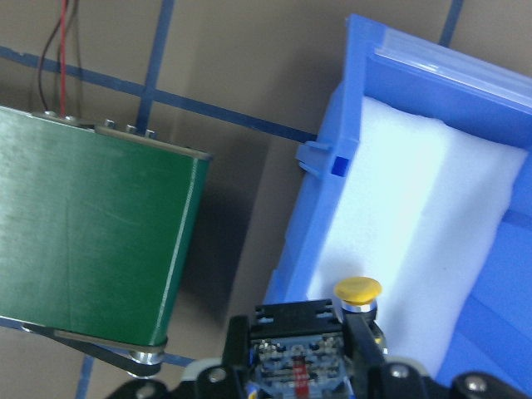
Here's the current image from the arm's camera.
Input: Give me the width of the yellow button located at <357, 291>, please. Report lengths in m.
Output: 0.037 m.
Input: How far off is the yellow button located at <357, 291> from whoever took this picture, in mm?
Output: 313 mm.
